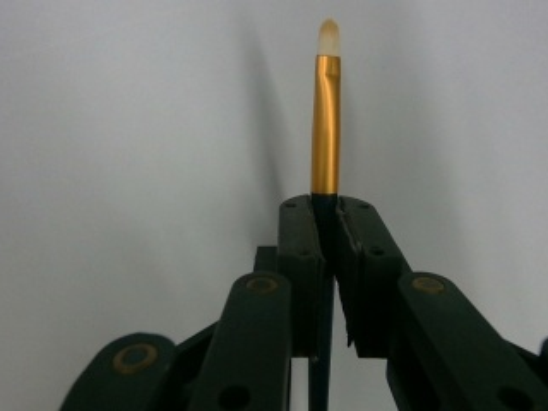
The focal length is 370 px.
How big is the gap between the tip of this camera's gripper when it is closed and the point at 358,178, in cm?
3.0

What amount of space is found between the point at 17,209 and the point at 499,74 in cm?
17.0

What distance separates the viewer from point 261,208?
0.128 m

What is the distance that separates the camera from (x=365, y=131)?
128 mm

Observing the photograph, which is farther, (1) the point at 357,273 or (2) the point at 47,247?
(2) the point at 47,247

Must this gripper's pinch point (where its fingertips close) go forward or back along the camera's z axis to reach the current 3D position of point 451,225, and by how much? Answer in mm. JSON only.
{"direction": "forward", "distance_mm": 26}

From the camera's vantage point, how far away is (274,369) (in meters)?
0.050

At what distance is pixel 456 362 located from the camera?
0.164 feet

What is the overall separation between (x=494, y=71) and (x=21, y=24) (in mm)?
155

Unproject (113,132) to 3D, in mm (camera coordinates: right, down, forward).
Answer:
(-50, -23, 118)

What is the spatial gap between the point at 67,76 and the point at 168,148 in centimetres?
3.6

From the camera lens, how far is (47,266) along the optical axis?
12.1 cm

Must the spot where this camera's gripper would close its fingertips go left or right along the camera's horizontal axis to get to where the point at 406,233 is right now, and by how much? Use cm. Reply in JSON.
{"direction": "right", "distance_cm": 3.5}

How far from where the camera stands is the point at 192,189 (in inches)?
4.87

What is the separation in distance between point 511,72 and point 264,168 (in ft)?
0.322

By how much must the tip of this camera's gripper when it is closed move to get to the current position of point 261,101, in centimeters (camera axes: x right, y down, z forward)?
(-1.8, -4.2, 1.1)

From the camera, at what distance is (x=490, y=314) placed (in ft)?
0.480

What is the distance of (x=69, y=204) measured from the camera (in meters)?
0.119

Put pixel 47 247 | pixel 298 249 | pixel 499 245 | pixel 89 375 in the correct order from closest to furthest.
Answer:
pixel 89 375, pixel 298 249, pixel 47 247, pixel 499 245

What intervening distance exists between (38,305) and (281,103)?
0.336 feet

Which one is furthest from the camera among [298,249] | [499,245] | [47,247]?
[499,245]

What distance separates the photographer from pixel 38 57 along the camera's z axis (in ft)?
0.368

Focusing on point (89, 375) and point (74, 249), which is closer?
point (89, 375)

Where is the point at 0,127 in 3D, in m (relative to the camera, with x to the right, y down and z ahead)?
(-0.081, -0.023, 0.114)

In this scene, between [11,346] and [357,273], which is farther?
[11,346]

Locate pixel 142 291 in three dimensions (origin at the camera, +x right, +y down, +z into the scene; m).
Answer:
(-0.044, 0.029, 0.127)

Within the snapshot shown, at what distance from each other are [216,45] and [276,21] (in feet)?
0.068
